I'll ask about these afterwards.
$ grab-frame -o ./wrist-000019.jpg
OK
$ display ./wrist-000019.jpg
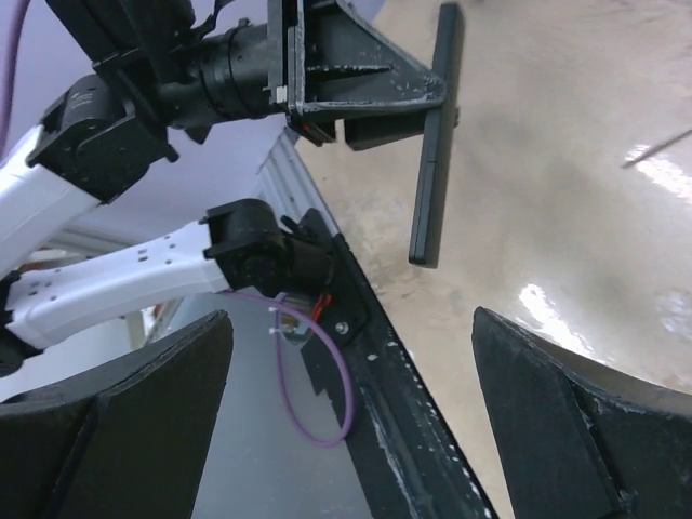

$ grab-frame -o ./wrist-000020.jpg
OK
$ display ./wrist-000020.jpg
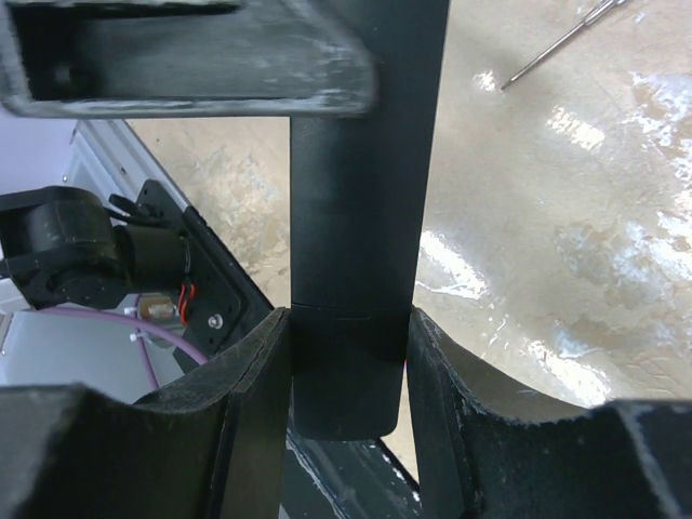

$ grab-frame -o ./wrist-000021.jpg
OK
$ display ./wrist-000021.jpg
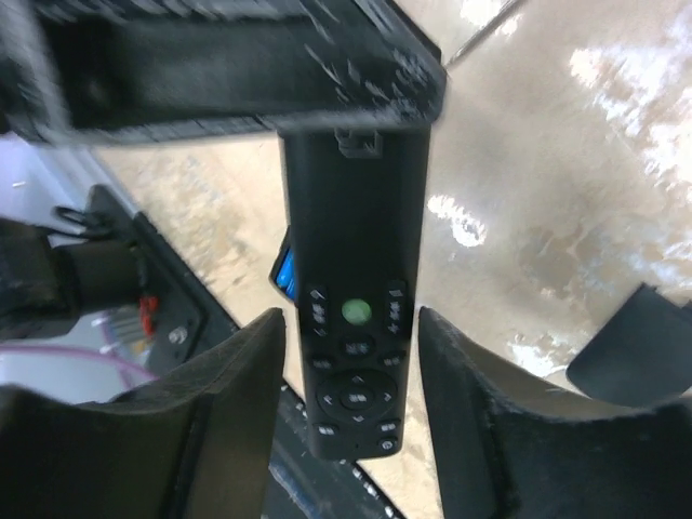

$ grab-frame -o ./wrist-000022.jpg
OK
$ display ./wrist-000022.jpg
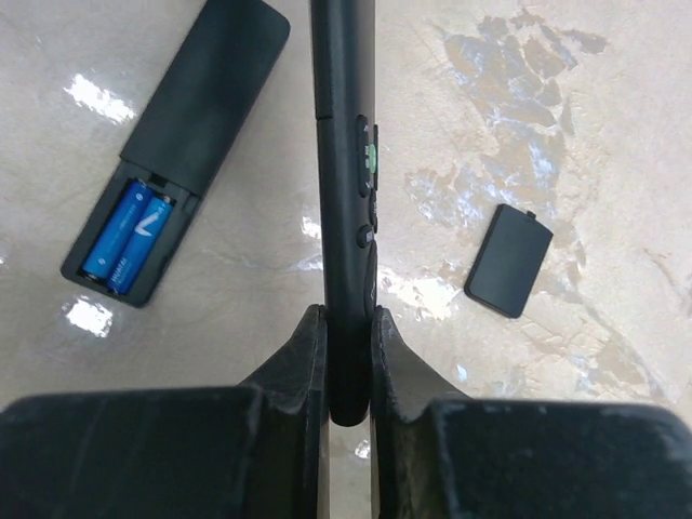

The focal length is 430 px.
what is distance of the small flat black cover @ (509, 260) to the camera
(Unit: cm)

~23.7cm

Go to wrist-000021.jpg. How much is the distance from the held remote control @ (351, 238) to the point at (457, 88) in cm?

~12.9cm

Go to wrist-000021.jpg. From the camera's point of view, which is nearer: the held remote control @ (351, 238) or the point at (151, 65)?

The point at (151, 65)

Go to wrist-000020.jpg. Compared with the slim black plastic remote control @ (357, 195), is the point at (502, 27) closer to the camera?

Nope

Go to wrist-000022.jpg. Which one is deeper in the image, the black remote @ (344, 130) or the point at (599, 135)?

The point at (599, 135)

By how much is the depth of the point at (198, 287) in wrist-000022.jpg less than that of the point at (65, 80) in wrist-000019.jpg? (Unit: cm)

32.0cm

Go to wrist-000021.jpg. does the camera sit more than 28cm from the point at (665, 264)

Nope

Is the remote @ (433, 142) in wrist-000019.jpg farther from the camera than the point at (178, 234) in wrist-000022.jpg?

Yep

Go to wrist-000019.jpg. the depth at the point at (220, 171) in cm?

~70.0cm

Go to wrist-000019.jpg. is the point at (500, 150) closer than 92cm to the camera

Yep

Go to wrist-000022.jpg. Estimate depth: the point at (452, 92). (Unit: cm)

~23.6cm

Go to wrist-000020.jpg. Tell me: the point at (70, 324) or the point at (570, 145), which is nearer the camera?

The point at (570, 145)

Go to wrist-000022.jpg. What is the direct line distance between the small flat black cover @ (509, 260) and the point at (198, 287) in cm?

~16.4cm

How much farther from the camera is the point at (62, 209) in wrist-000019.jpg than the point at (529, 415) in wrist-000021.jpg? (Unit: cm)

25.1cm

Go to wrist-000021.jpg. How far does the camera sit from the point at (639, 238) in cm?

~17.8cm

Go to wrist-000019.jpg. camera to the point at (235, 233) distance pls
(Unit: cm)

~41.1cm

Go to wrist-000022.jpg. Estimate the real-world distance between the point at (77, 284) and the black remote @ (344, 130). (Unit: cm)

~14.4cm

